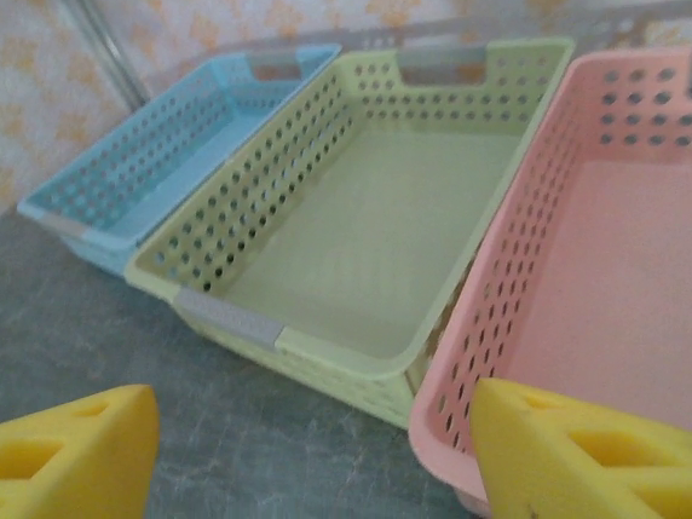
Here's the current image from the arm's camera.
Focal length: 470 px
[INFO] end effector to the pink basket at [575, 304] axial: 156 mm
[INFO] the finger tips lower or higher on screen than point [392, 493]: higher
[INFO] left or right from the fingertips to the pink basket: right
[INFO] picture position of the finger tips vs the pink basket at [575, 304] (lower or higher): lower
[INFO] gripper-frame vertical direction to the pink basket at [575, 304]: down
